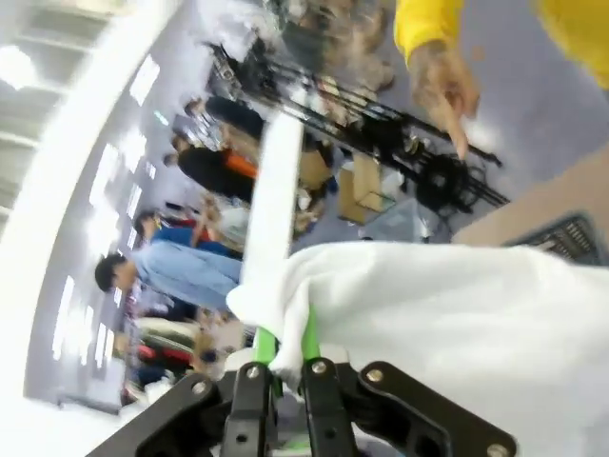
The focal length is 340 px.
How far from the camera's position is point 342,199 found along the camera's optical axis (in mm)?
2214

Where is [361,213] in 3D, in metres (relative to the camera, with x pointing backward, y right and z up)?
(-2.184, 0.360, 0.142)

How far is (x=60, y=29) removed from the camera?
2984 mm

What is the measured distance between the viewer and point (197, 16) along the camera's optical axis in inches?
186.17

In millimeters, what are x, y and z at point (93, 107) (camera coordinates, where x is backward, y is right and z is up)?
(-3195, -2372, 1450)

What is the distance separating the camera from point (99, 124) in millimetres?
3196

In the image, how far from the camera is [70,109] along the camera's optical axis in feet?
10.03

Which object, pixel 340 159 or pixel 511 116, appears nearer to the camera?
pixel 511 116

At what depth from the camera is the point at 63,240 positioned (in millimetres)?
2917

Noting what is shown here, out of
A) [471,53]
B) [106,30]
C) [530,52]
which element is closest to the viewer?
[530,52]

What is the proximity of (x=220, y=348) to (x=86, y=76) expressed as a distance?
11.578 ft

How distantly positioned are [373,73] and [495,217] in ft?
8.18

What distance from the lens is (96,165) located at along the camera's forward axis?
3315 mm

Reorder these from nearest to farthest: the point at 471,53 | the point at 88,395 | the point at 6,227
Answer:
the point at 471,53
the point at 6,227
the point at 88,395

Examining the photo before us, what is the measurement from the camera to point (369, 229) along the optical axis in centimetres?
218.4

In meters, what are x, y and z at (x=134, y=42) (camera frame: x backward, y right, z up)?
(-3.572, -2.182, 2.486)

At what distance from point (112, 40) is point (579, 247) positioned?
4.84m

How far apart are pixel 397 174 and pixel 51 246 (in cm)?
311.7

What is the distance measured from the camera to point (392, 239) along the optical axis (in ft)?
7.18

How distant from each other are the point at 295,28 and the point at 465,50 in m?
1.51

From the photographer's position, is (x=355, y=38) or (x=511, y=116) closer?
(x=511, y=116)

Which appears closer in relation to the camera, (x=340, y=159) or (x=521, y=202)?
(x=521, y=202)

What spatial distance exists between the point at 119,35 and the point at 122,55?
1.176 ft
